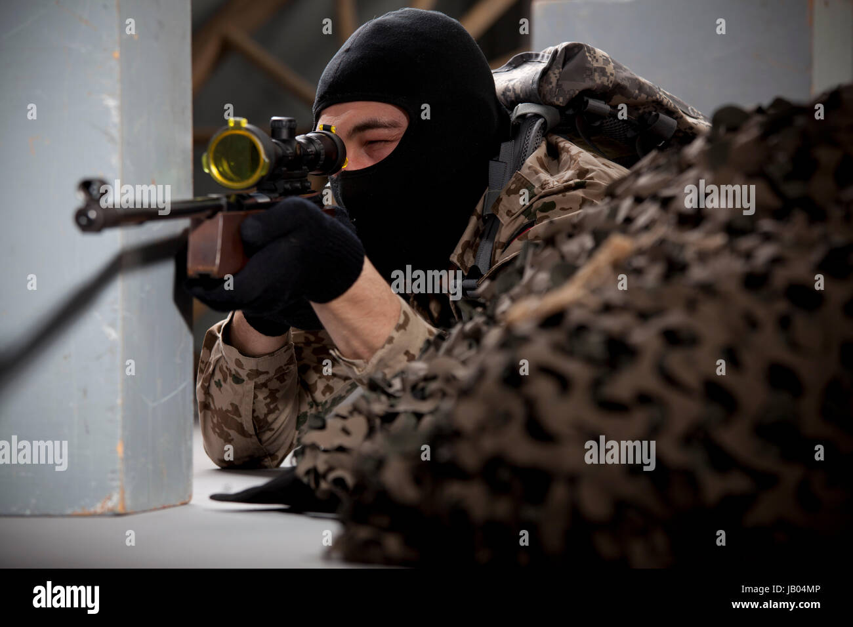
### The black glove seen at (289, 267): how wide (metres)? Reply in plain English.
Best guess: 0.11 m.

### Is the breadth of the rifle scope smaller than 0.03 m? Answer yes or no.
no

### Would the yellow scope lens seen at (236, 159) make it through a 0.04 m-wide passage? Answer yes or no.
no

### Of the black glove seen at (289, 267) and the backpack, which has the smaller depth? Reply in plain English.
That's the black glove.

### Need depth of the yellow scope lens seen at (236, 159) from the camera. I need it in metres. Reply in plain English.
Roughly 1.21 m.

